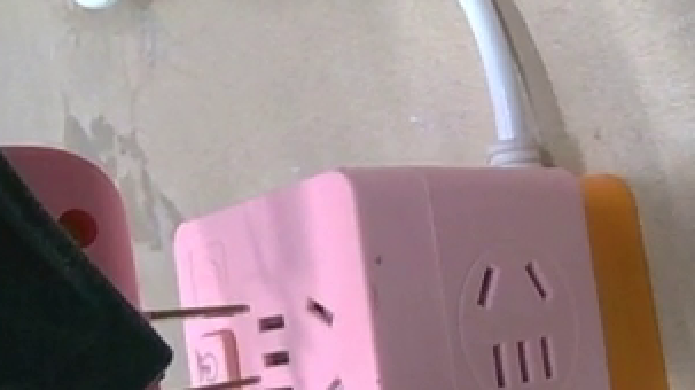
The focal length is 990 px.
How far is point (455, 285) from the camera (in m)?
0.169
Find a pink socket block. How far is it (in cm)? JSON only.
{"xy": [409, 274], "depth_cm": 16.2}
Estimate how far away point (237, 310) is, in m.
0.179
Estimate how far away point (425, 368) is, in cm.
16.2
